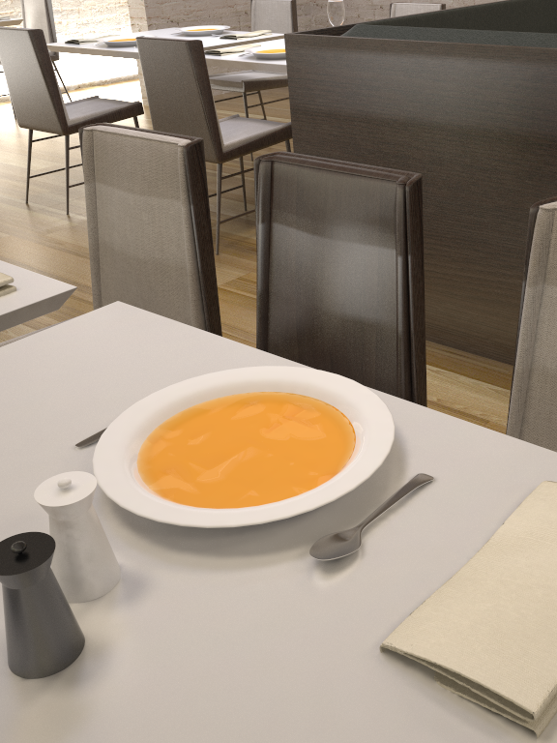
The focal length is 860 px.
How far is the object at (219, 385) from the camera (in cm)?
93.8
